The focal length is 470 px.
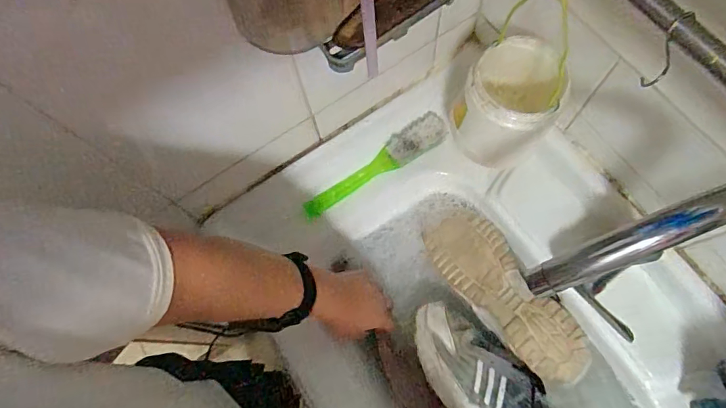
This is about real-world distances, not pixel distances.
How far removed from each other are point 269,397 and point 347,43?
431 mm

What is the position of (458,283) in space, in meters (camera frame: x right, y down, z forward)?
(0.131, 0.108, 0.644)

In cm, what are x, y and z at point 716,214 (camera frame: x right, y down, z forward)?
(21.0, 0.6, 27.5)

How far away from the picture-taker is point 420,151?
681mm

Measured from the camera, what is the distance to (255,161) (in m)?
0.603

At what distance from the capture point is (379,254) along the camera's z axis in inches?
27.25

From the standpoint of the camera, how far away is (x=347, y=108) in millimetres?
636

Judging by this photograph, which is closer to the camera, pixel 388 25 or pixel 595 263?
pixel 595 263

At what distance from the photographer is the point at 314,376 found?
60.2 cm

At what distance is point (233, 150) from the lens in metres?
0.559

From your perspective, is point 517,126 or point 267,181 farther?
point 267,181

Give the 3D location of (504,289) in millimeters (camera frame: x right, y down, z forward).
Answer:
(196, 117, 647)

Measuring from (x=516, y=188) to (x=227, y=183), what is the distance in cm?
40.0

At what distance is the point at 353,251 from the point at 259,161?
0.188 meters

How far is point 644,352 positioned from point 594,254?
15.94 inches

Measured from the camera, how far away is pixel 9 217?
11.14 inches

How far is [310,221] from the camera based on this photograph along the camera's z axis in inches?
26.34

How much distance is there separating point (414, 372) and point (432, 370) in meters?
0.033

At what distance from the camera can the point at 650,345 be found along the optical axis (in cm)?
59.9

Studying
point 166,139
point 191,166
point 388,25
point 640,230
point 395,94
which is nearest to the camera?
point 640,230

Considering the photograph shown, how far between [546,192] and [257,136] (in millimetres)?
399

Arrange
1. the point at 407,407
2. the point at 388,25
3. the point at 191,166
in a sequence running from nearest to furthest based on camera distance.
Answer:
the point at 388,25 → the point at 191,166 → the point at 407,407

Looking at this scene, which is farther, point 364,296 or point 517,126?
point 364,296
